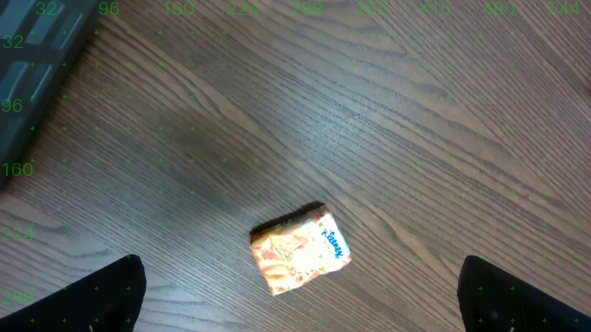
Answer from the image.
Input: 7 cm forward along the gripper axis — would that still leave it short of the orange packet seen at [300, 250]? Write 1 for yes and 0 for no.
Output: 1
